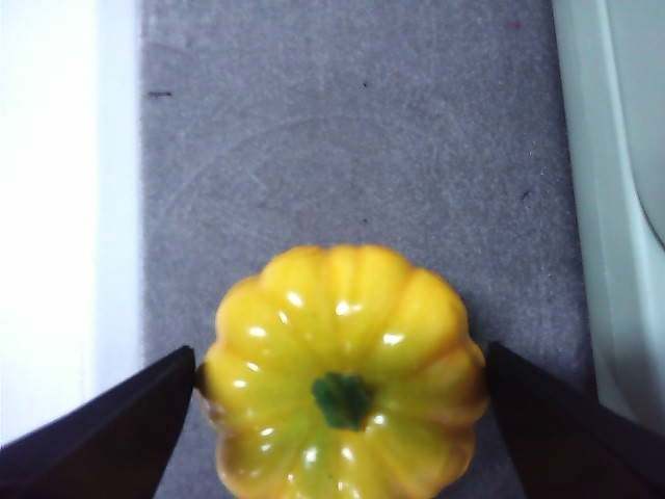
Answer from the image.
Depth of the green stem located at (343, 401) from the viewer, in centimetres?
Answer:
9.8
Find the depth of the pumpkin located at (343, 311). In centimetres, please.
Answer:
10.5
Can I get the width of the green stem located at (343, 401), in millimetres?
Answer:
12
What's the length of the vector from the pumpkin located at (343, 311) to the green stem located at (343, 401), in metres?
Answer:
0.019
